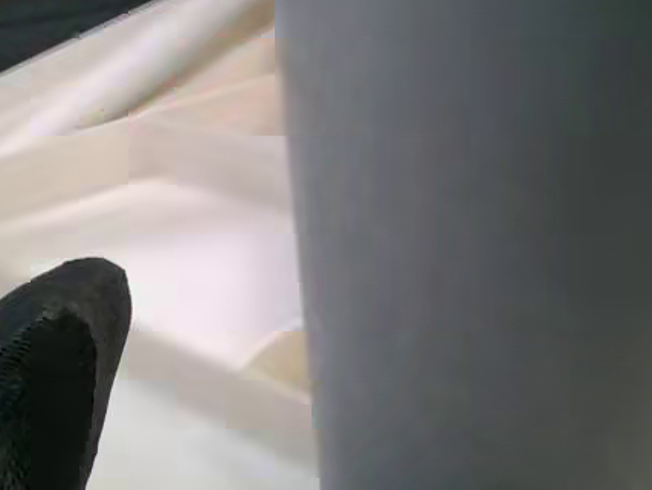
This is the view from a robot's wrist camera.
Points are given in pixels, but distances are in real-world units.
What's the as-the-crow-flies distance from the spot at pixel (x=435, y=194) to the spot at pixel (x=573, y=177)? 16 millimetres.
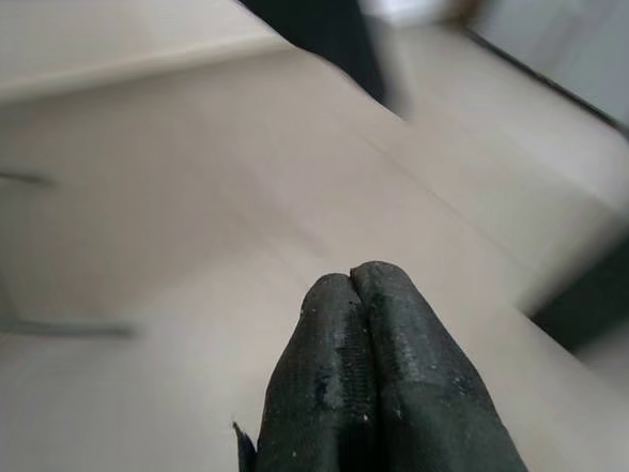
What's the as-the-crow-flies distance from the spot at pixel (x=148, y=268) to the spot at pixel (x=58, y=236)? 188 millimetres.
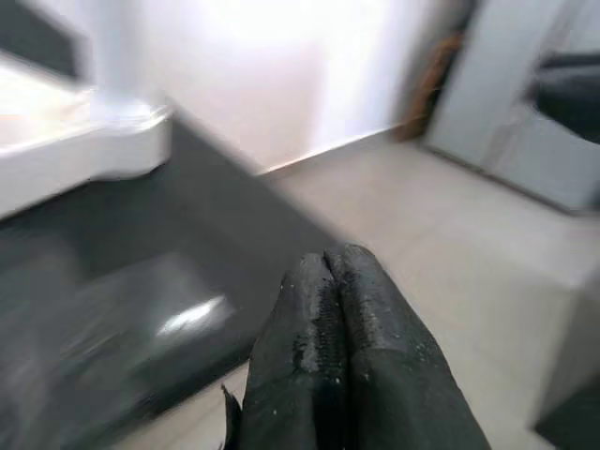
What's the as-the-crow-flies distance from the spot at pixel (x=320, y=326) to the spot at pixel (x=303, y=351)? 6 millimetres.
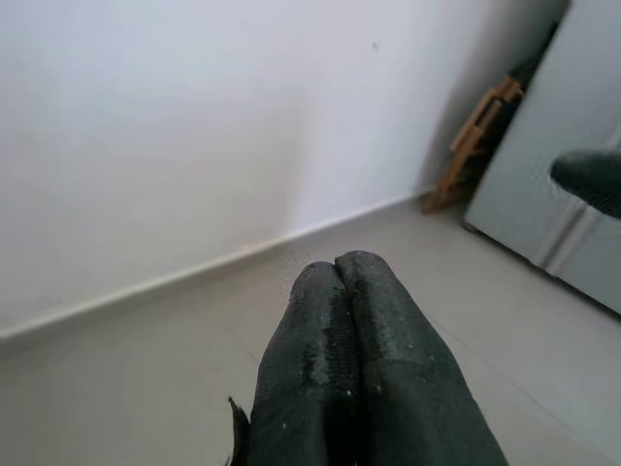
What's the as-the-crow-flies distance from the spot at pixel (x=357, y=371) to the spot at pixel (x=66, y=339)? 1010 millimetres.
